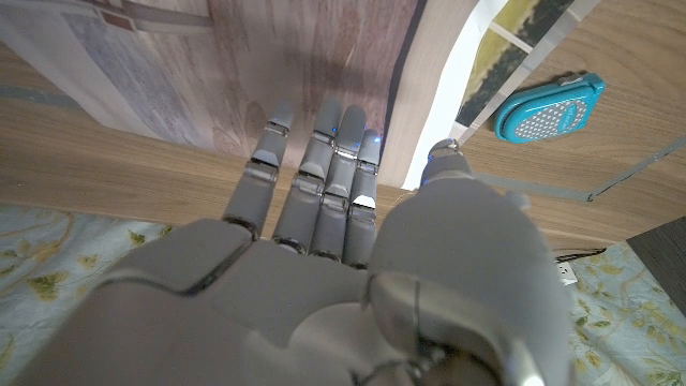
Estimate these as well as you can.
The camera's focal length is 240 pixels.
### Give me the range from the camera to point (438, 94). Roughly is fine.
Point (438, 94) is at a depth of 227 mm.

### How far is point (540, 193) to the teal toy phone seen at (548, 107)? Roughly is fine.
Straight-line distance, point (540, 193) to the teal toy phone seen at (548, 107): 204 mm.

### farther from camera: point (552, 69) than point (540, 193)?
no

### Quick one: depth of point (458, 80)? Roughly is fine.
The picture puts point (458, 80) at a depth of 219 mm.

